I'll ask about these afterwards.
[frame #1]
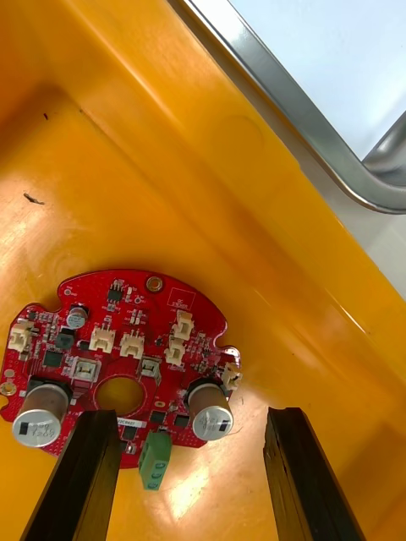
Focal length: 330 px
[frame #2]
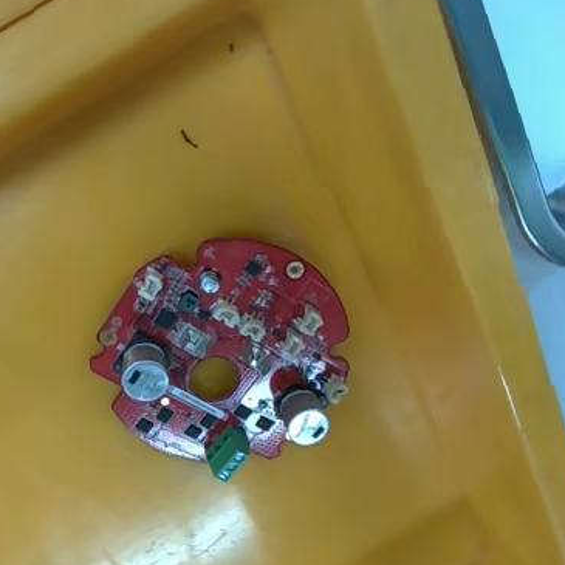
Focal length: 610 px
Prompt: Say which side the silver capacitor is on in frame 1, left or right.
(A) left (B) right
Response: (A)

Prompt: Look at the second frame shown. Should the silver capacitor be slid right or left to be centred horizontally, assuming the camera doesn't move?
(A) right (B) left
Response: (A)

